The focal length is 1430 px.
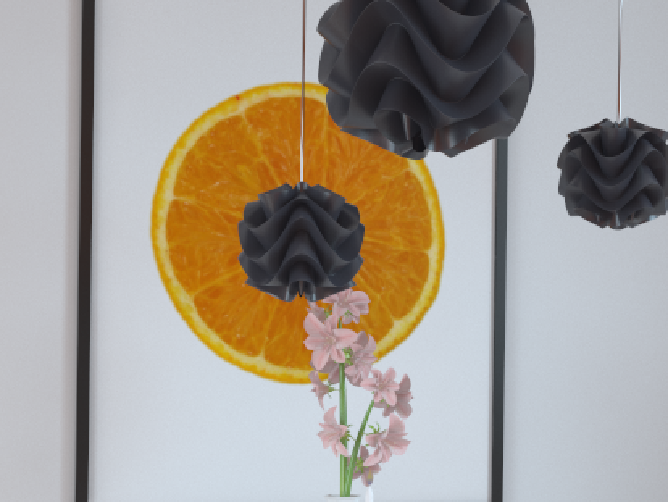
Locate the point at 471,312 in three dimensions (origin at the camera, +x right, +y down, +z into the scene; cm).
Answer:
(26, 12, 271)

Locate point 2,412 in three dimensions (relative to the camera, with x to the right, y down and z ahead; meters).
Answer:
(-0.56, 0.28, 2.46)

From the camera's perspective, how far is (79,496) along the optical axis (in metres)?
2.47

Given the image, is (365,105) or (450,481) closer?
(365,105)

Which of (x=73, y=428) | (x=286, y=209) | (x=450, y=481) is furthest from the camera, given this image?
(x=450, y=481)

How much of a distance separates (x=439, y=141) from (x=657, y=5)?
1.11 meters

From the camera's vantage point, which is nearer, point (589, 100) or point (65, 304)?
point (65, 304)

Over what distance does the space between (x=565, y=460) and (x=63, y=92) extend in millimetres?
1162

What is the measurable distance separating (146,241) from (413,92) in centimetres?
79

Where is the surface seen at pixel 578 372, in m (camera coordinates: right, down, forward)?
(0.48, 0.24, 2.77)

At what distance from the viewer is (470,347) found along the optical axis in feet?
8.87

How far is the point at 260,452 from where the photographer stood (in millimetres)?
2569

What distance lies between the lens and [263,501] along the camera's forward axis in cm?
256

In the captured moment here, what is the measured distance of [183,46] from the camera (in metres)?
2.58

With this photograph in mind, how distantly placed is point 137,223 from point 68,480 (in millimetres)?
461

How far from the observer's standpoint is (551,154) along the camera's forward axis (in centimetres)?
279

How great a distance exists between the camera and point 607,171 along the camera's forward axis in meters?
2.02

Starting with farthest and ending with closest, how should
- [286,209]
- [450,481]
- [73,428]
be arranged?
[450,481] → [73,428] → [286,209]

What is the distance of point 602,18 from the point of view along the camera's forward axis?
2.84 m

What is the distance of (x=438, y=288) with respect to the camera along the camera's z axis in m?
2.69

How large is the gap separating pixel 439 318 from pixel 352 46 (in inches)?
35.0

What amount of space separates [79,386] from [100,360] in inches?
2.3
